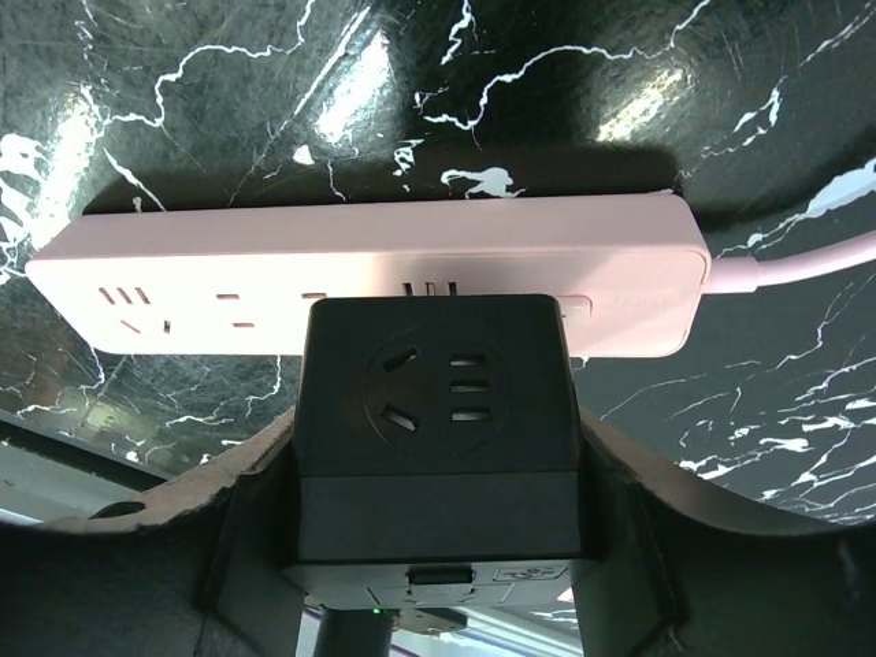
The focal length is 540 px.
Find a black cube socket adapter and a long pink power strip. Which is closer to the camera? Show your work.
Black cube socket adapter: at (435, 431), depth ≈ 10.5 cm
Long pink power strip: at (205, 281), depth ≈ 16.0 cm
Comparison: 10.5 < 16.0
Answer: black cube socket adapter
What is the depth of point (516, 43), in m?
0.127
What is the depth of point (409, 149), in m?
0.151
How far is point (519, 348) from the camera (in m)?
0.116
